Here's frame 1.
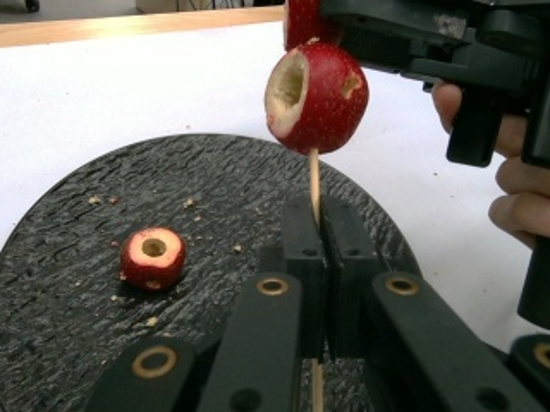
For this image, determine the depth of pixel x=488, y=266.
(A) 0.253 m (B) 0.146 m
A
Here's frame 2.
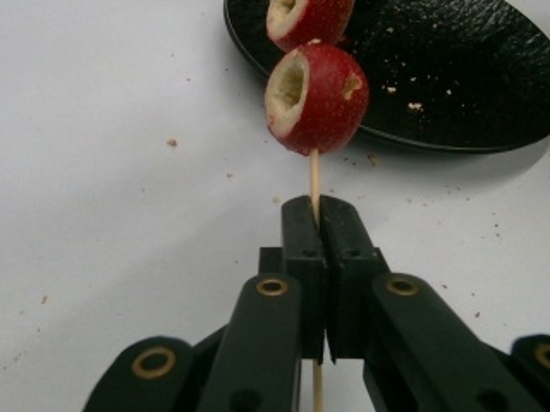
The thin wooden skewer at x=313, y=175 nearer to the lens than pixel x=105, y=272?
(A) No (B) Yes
B
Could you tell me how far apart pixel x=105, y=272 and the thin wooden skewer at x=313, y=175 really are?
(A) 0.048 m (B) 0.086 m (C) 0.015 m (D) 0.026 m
B
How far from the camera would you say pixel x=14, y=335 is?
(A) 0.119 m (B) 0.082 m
A
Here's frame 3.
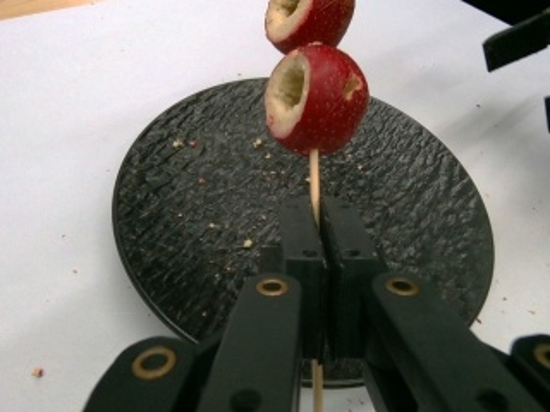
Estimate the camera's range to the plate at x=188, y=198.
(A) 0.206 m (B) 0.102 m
A
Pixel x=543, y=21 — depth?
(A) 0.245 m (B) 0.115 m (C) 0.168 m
A
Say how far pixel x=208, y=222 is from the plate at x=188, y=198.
0.019 m
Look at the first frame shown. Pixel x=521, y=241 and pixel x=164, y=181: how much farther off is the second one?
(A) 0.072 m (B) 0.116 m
A
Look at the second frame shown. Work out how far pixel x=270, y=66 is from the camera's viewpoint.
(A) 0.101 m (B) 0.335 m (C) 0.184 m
C
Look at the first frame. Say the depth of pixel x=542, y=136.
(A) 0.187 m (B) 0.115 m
B
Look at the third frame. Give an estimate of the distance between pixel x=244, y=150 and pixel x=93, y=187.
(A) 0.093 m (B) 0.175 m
A
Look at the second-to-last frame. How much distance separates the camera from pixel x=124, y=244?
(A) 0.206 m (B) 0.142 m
B
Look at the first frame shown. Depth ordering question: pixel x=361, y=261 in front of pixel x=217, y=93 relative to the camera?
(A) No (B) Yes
B
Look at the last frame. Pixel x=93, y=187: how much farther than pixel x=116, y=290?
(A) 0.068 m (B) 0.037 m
B
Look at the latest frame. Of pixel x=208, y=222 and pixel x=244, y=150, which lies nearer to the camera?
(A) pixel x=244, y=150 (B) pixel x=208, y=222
B
